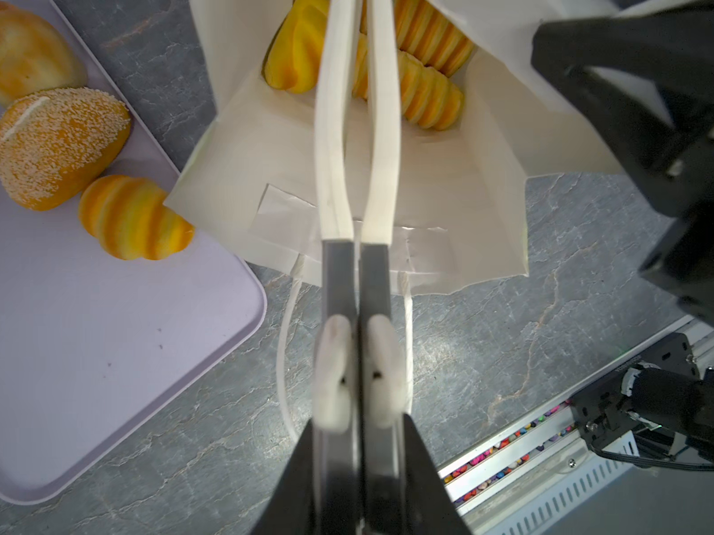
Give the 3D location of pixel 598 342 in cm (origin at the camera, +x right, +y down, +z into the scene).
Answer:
(31.3, 9.1, 39.6)

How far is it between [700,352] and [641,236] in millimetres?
180

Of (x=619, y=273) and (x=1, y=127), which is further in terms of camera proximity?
(x=619, y=273)

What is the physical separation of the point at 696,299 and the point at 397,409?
0.106m

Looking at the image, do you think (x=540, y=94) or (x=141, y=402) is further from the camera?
(x=141, y=402)

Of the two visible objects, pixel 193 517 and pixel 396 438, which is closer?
pixel 396 438

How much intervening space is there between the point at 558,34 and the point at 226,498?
404 mm

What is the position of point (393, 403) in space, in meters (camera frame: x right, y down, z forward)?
(0.008, 0.027, 0.065)

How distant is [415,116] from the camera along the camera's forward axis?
0.274 meters

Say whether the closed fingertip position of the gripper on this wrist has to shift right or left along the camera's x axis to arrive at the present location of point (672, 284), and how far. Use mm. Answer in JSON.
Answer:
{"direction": "right", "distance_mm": 107}

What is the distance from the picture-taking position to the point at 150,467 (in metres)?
0.287

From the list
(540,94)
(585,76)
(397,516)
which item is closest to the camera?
(397,516)

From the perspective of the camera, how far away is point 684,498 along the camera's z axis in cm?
41.7

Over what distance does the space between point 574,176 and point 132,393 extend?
554 mm

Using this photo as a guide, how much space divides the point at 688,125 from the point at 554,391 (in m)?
0.359

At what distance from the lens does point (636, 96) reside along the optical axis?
11.1 centimetres

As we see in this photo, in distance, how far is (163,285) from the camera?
0.950 ft

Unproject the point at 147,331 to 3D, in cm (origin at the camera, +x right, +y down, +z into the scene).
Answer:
(-20.0, 5.7, 28.6)

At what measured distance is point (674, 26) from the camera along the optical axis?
0.083m

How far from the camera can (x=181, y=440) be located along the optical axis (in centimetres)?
29.3

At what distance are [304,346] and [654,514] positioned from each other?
51.2cm

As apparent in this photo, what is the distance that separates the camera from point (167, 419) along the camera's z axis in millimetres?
291

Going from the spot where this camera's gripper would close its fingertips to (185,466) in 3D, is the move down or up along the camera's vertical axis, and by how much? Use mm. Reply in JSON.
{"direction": "down", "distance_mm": 131}

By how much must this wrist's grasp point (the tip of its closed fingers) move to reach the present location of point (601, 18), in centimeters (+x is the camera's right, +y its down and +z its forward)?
(8.1, -12.5, 0.3)

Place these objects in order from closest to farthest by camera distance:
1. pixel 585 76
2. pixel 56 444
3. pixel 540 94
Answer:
pixel 585 76
pixel 540 94
pixel 56 444

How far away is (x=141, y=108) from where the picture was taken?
0.291m

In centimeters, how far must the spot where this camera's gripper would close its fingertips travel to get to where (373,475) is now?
3.2
